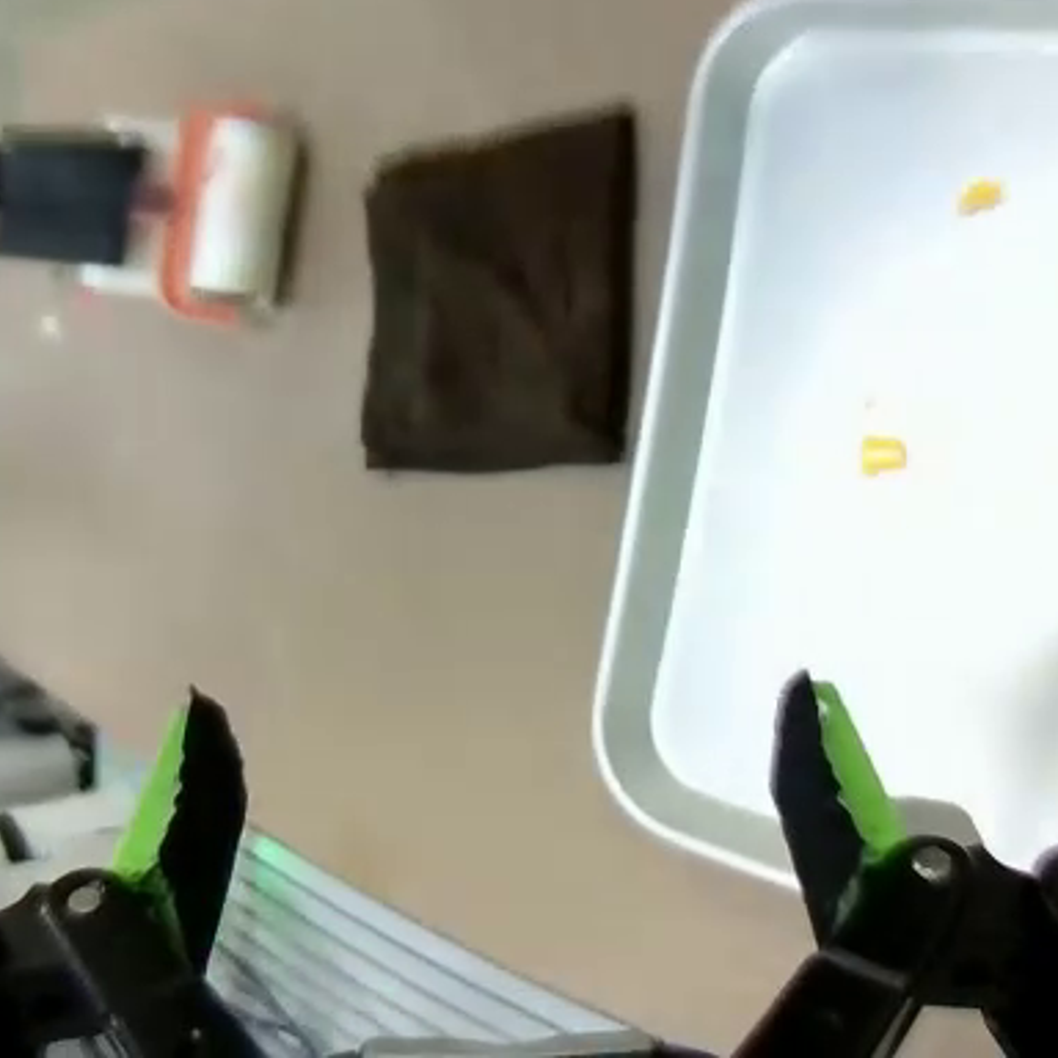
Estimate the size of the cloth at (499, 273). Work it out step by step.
Physical span: about 16.2 cm
Endpoints: (494, 468), (503, 138)
Span in the image = sqrt((503 - 494)^2 + (468 - 138)^2) = 330 px
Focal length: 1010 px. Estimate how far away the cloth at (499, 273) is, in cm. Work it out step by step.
Distance from the camera = focal length * physical span / span in the image = 1010 * 16.2 / 330 = 49.6 cm
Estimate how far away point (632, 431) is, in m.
0.439
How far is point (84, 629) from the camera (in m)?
0.740
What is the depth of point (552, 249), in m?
0.460
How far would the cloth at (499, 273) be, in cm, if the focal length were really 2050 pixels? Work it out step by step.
Distance from the camera = focal length * physical span / span in the image = 2050 * 16.2 / 330 = 100.6 cm
